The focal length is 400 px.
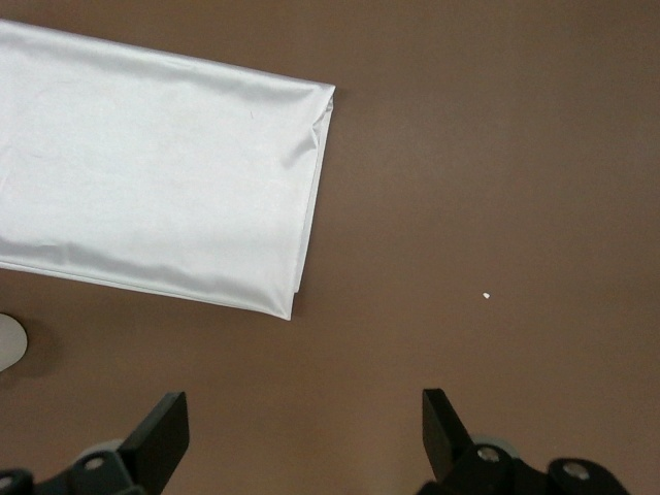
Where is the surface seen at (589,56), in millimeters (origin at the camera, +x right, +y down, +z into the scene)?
(375, -281, 576)

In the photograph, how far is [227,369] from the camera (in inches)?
25.00

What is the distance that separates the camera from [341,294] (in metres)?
0.620

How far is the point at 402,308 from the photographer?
0.625 meters

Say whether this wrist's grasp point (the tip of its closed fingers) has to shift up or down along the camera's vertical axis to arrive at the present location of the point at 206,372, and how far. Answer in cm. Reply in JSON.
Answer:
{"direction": "down", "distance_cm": 13.8}

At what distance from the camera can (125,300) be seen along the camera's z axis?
2.022ft

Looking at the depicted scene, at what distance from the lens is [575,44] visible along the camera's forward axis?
0.573 metres

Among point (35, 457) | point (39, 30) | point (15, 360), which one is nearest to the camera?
point (39, 30)

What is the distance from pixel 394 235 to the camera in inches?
23.97

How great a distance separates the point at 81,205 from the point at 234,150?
0.801 feet

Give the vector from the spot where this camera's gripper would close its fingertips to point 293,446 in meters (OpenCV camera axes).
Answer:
(-0.054, 0.266, 0.492)

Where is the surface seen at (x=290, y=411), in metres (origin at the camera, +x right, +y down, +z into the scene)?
(-0.068, 0.265, 0.647)

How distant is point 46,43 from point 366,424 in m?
0.741

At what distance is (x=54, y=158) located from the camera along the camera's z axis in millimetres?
580

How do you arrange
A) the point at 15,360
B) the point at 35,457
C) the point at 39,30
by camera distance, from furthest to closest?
the point at 35,457 → the point at 15,360 → the point at 39,30

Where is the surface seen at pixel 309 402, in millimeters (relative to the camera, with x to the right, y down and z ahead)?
(-36, 249, 645)

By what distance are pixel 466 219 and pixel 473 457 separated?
54.0 centimetres

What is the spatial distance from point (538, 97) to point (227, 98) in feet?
1.493

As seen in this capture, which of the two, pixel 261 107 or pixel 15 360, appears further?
pixel 15 360

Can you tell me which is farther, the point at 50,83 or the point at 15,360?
the point at 15,360

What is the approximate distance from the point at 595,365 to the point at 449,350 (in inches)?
9.63

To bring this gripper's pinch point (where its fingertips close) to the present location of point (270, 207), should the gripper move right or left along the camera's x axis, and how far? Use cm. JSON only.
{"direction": "left", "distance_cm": 8.1}

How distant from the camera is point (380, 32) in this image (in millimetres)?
567

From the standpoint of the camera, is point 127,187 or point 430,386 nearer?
point 127,187

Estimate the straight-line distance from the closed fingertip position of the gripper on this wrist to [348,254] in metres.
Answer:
0.452

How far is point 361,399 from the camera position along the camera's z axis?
0.646 meters

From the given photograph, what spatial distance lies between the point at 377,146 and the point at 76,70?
44.4cm
